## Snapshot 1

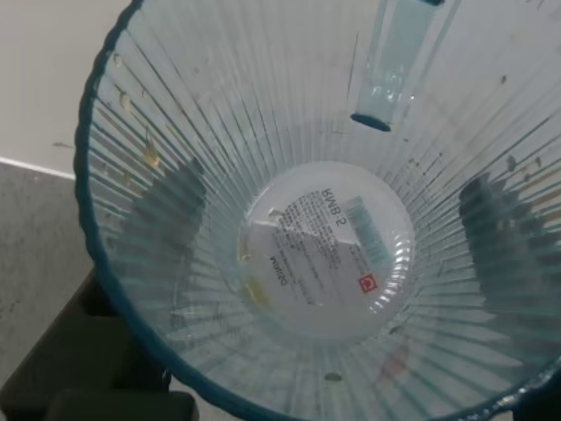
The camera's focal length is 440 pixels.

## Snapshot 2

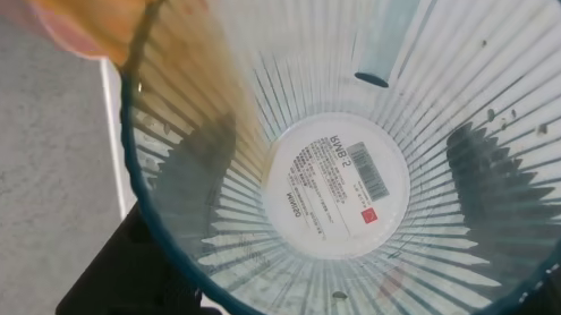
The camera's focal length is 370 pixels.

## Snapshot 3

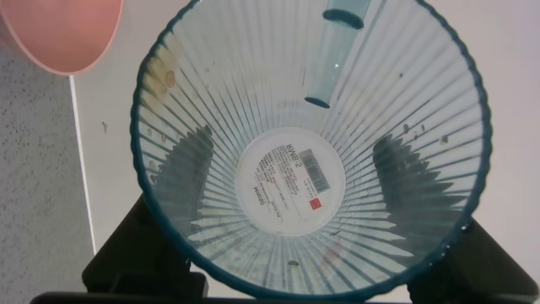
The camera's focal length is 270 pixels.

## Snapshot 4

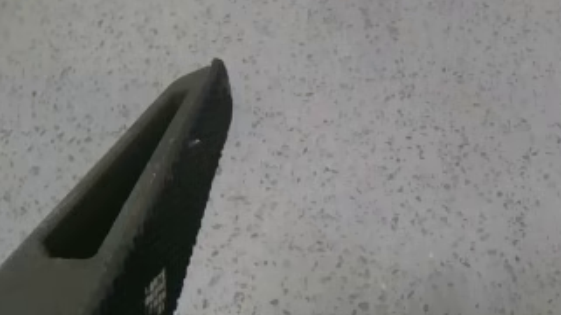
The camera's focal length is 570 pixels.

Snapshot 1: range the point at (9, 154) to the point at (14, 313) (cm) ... 16
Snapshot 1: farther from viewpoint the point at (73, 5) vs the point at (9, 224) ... point at (9, 224)
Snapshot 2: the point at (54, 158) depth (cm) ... 36
